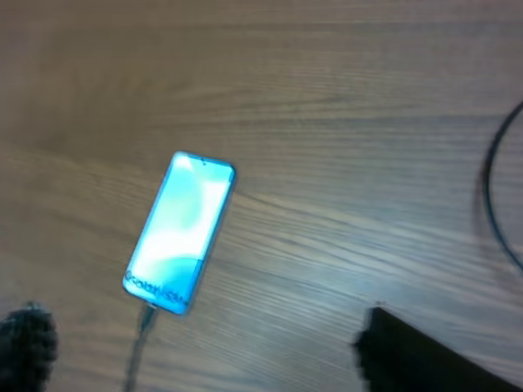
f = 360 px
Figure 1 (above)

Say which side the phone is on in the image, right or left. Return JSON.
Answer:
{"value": "left"}
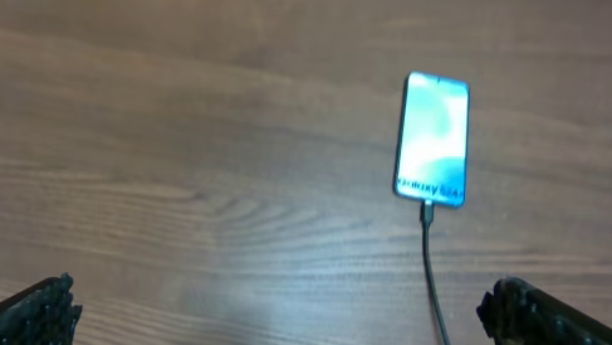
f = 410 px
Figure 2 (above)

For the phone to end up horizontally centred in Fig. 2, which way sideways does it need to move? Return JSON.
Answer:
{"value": "left"}
